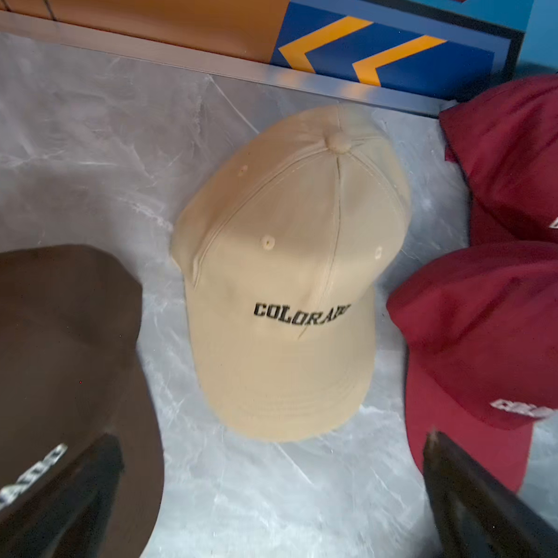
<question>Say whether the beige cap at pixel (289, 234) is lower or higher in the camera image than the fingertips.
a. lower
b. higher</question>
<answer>b</answer>
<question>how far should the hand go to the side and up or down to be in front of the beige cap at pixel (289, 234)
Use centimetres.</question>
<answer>right: 0.9 cm, up: 2.0 cm</answer>
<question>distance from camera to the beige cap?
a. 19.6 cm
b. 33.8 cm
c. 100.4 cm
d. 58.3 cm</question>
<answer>a</answer>
